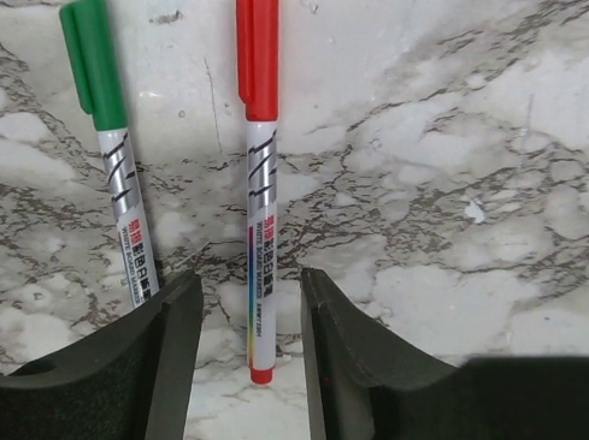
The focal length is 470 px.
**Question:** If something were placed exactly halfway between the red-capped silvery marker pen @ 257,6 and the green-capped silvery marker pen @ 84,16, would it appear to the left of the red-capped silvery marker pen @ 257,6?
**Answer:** yes

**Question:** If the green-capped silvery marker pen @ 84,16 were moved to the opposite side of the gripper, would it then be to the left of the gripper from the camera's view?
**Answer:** no

